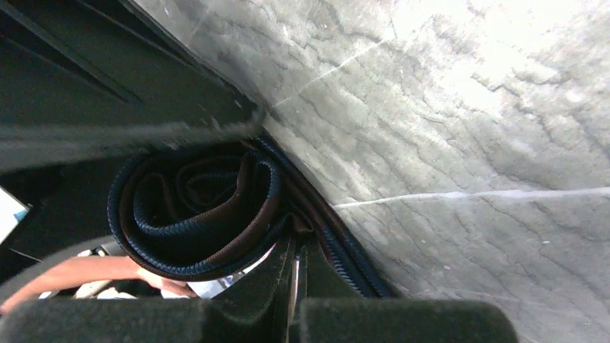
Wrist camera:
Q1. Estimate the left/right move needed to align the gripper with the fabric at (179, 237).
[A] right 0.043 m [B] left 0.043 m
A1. B

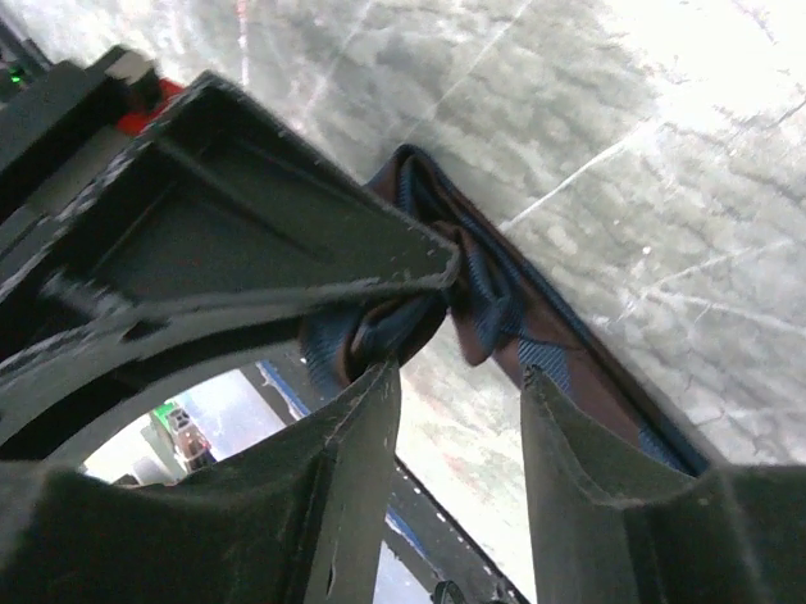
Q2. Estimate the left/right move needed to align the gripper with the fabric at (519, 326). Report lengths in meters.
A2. right 0.018 m

